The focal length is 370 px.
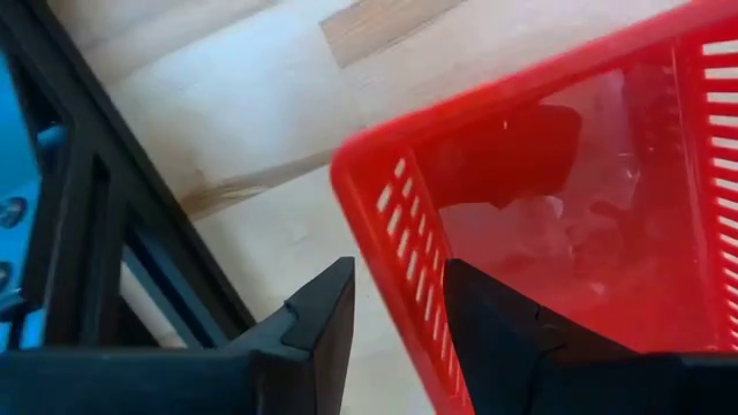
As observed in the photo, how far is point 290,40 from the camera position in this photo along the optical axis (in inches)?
5.29

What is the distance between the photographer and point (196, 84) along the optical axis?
5.69 inches

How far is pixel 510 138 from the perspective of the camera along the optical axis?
0.13 m

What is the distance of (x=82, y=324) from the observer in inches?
4.29

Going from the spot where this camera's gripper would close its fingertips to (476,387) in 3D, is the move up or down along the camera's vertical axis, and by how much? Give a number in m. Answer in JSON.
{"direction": "down", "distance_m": 0.020}

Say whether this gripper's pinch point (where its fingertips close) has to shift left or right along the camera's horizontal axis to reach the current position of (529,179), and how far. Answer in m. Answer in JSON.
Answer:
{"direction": "right", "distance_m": 0.047}

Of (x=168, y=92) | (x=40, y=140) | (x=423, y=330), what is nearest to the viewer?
(x=423, y=330)

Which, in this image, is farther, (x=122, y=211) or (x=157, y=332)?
(x=157, y=332)

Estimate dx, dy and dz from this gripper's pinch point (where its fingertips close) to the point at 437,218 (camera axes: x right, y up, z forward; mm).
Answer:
(15, 16, 30)

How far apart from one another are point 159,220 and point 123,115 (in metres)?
0.04

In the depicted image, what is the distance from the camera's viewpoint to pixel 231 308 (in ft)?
0.56

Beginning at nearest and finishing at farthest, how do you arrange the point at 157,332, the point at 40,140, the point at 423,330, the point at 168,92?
the point at 423,330 < the point at 40,140 < the point at 168,92 < the point at 157,332

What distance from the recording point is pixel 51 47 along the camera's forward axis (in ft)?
0.42

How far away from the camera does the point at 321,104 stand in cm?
14.2

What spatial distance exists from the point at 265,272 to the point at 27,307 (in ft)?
0.30

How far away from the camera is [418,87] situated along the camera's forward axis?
136mm

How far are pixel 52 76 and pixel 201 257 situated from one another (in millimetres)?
83

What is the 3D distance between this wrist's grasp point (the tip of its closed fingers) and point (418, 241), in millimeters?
12

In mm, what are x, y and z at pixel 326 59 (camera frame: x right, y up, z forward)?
(-16, 55, 135)

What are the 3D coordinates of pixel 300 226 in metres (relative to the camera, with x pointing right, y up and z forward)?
(-0.031, -0.007, 0.165)

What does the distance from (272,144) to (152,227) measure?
5.7cm

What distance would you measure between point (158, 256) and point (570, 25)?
17.4 centimetres

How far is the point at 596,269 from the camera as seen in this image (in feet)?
0.48

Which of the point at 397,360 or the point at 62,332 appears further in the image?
the point at 397,360

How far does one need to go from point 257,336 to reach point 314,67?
105 millimetres

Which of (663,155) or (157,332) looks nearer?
(663,155)

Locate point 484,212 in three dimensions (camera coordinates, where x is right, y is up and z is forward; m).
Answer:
(0.042, -0.001, 0.140)
